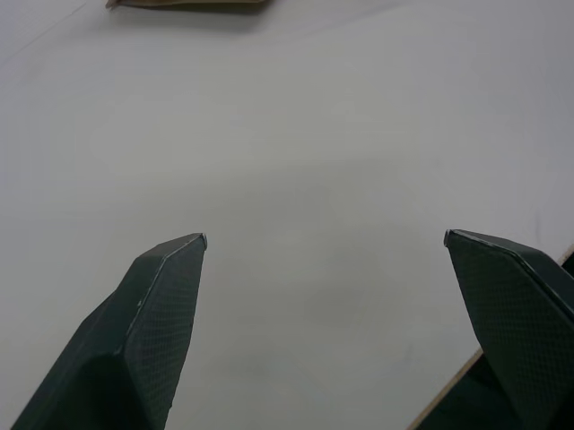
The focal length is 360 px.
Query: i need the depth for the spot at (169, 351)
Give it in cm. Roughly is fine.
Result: 7
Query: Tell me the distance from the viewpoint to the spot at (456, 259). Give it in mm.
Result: 96
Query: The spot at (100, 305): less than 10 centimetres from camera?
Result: Yes.
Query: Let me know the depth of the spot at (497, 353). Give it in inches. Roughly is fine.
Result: 3
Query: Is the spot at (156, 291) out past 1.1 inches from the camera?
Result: Yes.
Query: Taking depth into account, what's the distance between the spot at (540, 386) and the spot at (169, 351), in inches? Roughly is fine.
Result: 3
